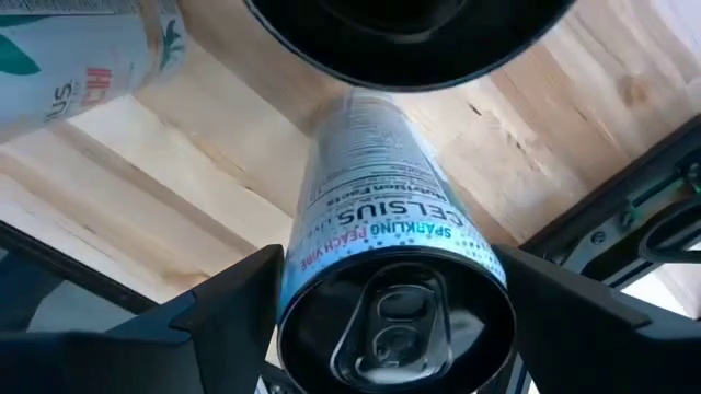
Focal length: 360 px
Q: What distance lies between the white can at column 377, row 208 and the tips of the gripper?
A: around 27 millimeters
